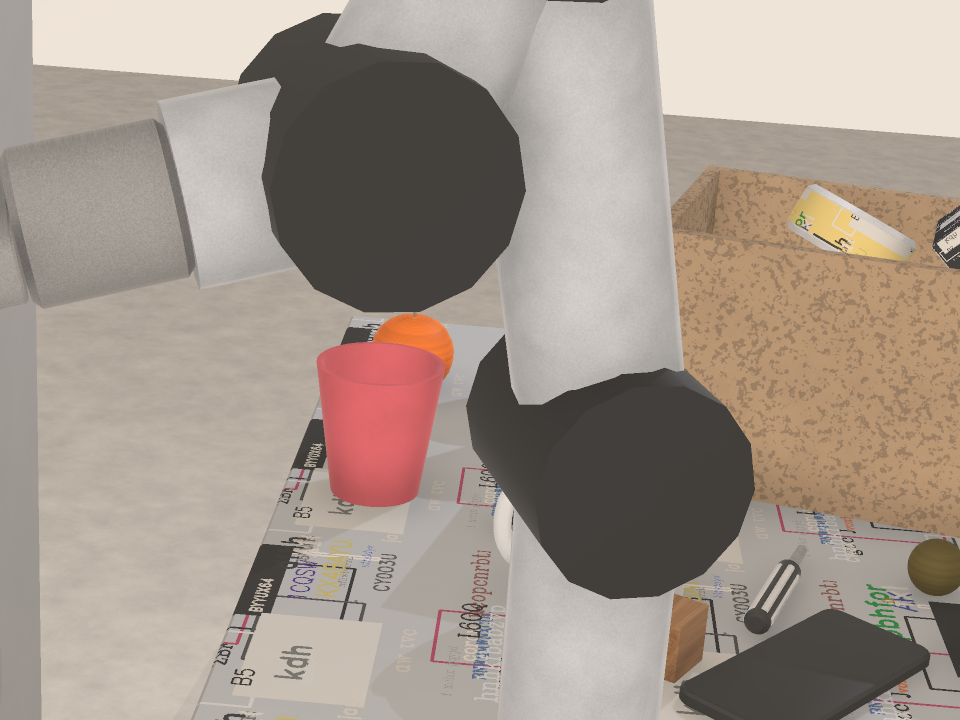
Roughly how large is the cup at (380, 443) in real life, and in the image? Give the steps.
Actual size ≈ 10.8 cm
Opposite edges: (380, 342), (380, 506)
Apparent size = 506 - 342 = 164 px
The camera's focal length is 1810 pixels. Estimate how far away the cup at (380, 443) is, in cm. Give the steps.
Distance from the camera = focal length * actual size / apparent size = 1810 * 10.8 / 164 = 119.2 cm
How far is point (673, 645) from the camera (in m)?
0.936
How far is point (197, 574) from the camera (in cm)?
249.7
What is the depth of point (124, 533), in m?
2.603
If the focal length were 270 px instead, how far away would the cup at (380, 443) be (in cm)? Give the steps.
Distance from the camera = focal length * actual size / apparent size = 270 * 10.8 / 164 = 17.8 cm
